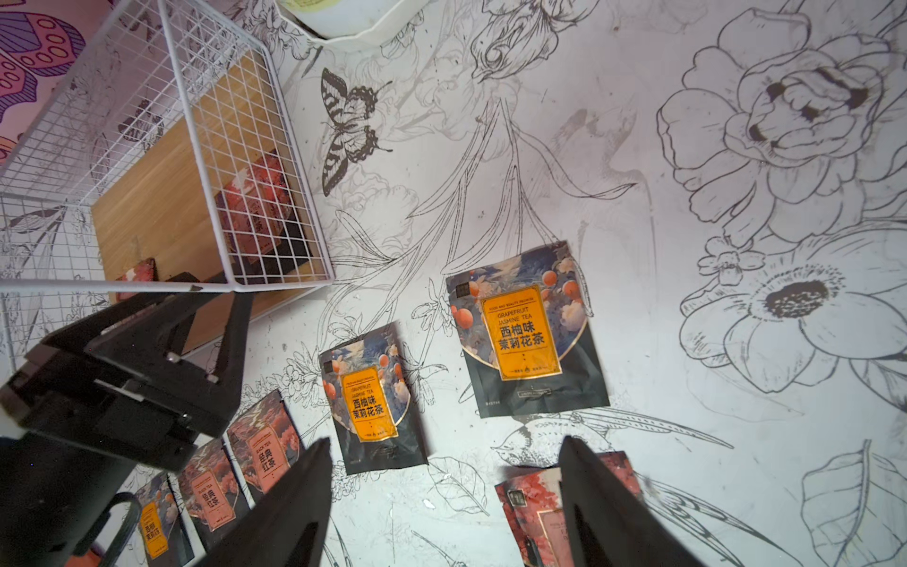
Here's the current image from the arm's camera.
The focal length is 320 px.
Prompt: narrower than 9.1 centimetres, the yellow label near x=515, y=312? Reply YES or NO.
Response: YES

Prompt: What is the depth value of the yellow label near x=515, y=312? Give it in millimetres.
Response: 197

